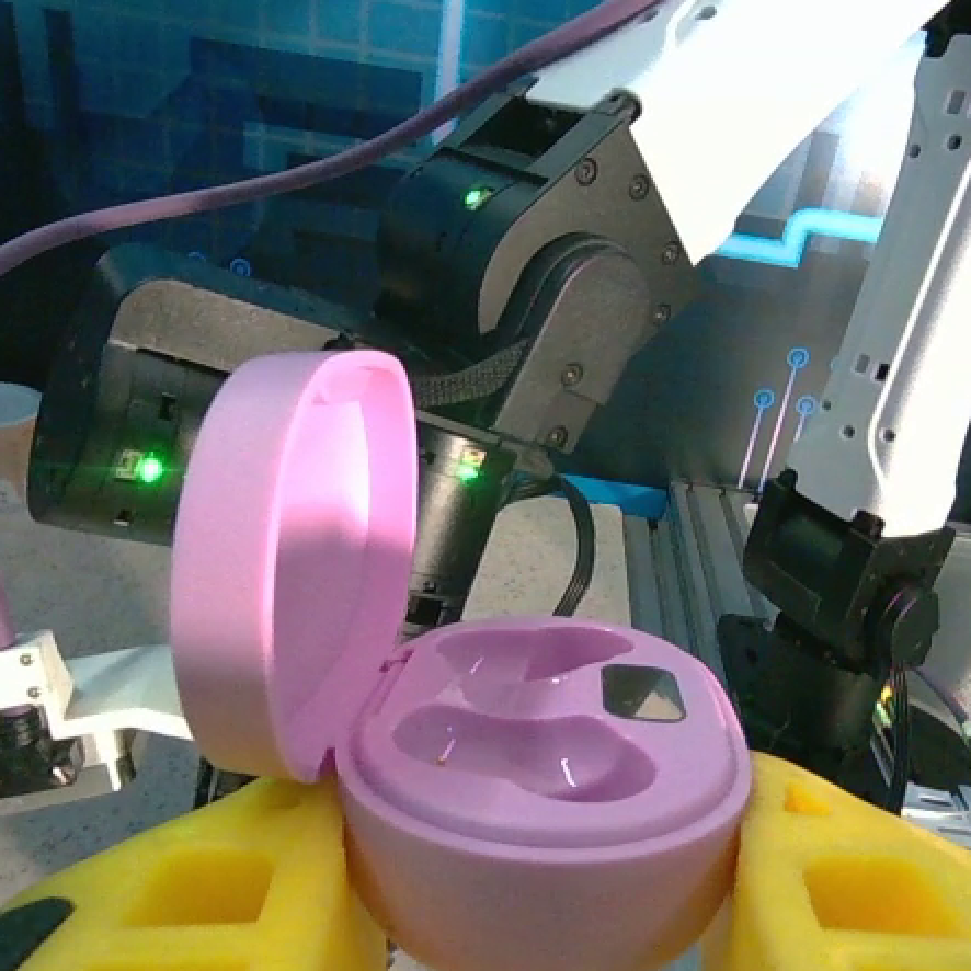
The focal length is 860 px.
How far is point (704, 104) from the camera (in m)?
0.224
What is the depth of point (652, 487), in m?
0.751
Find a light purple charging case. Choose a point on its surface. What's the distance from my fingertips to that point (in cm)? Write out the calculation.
Where the fingertips would meet: pixel (541, 816), depth ~ 9.3 cm
Light purple charging case: pixel (542, 772), depth ~ 8.0 cm
Ahead = object depth - fingertip depth = 8.0 - 9.3 = -1.3 cm
Right of the fingertips ~ 0.0 cm
Down from the fingertips ~ -0.9 cm
Straight-line distance = sqrt(ahead**2 + right**2 + down**2) = sqrt((-1.3)**2 + 0.0**2 + (-0.9)**2) = 1.6 cm
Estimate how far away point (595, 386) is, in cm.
22.4
